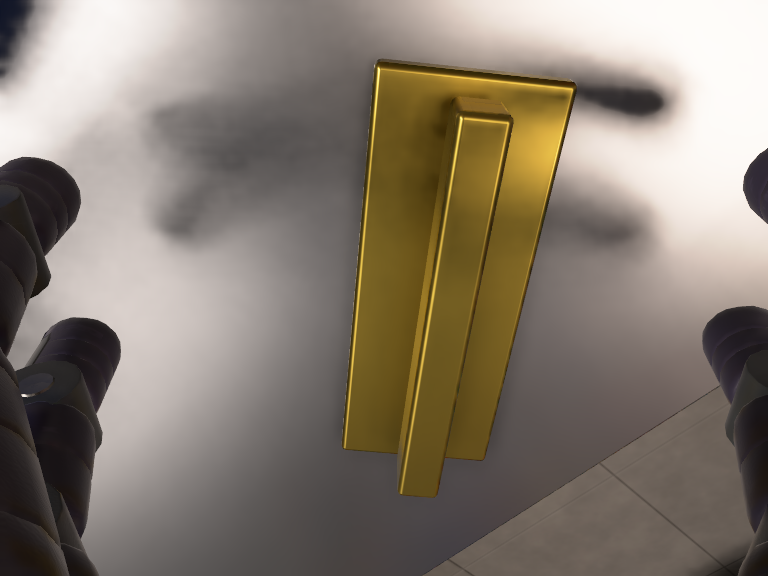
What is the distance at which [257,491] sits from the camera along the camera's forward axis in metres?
0.25

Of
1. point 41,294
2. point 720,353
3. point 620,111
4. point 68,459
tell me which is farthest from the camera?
point 41,294

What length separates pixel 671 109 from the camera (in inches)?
6.74

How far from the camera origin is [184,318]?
20.8 cm

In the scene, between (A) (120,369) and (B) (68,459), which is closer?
(B) (68,459)

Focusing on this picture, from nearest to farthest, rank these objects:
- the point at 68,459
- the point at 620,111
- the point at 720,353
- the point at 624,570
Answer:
the point at 68,459 → the point at 720,353 → the point at 620,111 → the point at 624,570

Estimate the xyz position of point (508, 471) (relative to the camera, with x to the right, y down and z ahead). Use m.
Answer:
(0.050, 0.074, 0.242)

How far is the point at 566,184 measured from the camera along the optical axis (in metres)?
0.18

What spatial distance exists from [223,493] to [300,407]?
2.30 inches

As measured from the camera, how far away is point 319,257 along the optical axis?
0.643 feet

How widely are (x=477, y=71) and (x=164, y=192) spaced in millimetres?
100

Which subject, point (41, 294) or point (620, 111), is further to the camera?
point (41, 294)

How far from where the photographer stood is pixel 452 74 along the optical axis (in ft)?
0.52

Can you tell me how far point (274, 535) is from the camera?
263 millimetres

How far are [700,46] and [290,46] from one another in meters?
0.11

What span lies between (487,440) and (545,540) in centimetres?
137.0

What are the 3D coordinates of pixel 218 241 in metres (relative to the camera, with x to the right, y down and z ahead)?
(-0.053, -0.015, 0.193)

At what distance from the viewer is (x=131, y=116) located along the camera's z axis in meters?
0.17

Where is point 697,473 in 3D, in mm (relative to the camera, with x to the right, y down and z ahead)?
(685, 405, 1319)

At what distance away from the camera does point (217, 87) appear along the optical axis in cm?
17.0

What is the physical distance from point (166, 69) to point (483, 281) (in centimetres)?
11.1

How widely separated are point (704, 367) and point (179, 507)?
0.21 metres

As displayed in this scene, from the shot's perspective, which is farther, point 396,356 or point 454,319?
point 396,356
